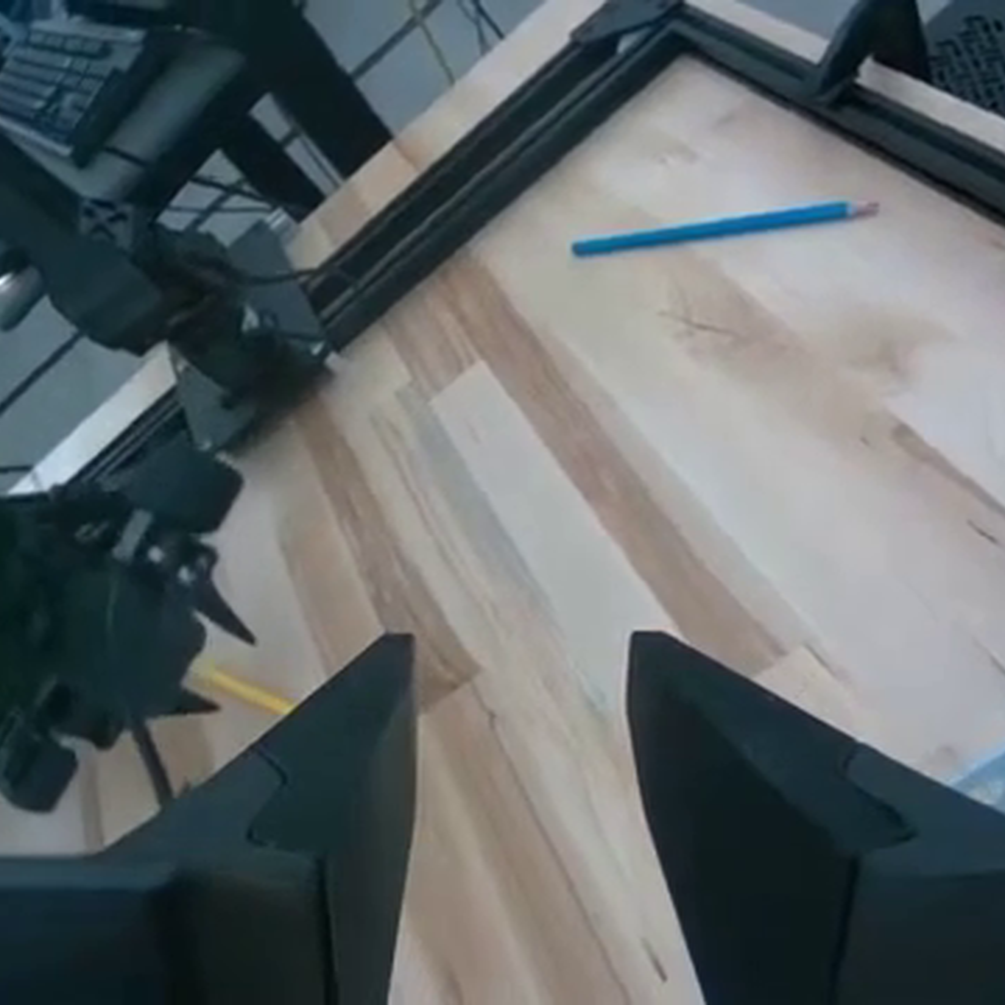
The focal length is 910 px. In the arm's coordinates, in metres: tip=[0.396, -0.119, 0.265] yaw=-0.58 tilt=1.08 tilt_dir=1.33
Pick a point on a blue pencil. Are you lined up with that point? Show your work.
Blue pencil: pixel (833, 210)
Spot straight below the gripper: (898, 977)
Gap right in the image ≈ 0.066 m, ignoring height (the point only appears left of the landing spot because of the viewpoint)
Gap up in the image ≈ 0.345 m
Image right, in the arm's axes = (cos(yaw), sin(yaw)) = (cos(-0.58), sin(-0.58)) = (0.836, -0.548)
Image up, in the arm's axes = (-sin(yaw), cos(yaw)) = (0.548, 0.836)
Move = gap right * image right + gap up * image up = 0.066 * (0.836, -0.548) + 0.345 * (0.548, 0.836) = (0.244, 0.252) m
Target = tip + move = (0.396, -0.119) + (0.244, 0.252) = (0.640, 0.133) m
Length of the move = sqrt(0.244^2 + 0.252^2) = 0.351 m
Lined up (within 0.02 m)? 0.351 >= 0.02, so no
